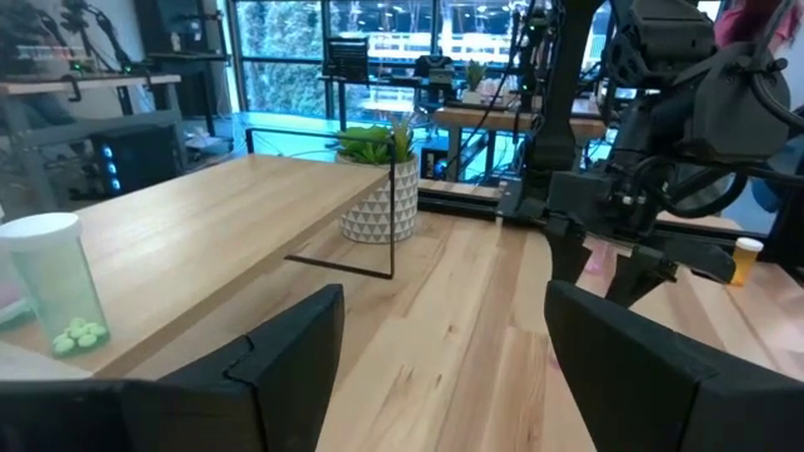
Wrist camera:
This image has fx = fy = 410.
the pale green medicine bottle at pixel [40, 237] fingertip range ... 16.8 cm
